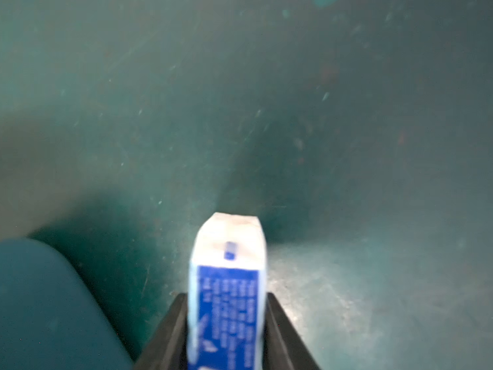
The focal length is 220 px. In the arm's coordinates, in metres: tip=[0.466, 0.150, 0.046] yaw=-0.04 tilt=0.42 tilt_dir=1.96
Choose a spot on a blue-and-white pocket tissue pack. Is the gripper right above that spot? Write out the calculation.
Blue-and-white pocket tissue pack: pixel (227, 260)
Spot straight below the gripper: (216, 311)
Error right in the image ≈ 0.007 m
Error up in the image ≈ 0.028 m
Image right, in the arm's axes = (cos(yaw), sin(yaw)) = (cos(-0.04), sin(-0.04)) = (0.999, -0.040)
Image up, in the arm's axes = (-sin(yaw), cos(yaw)) = (0.040, 0.999)
Move = error right × image right + error up × image up = 0.007 × (0.999, -0.040) + 0.028 × (0.040, 0.999) = (0.008, 0.028) m
Goal = tip + move = (0.466, 0.150) + (0.008, 0.028) = (0.474, 0.178) m
Distance to move = √(0.008² + 0.028²) = 0.029 m
Lined up (within 0.02 m)? 0.029 ≥ 0.02, so no
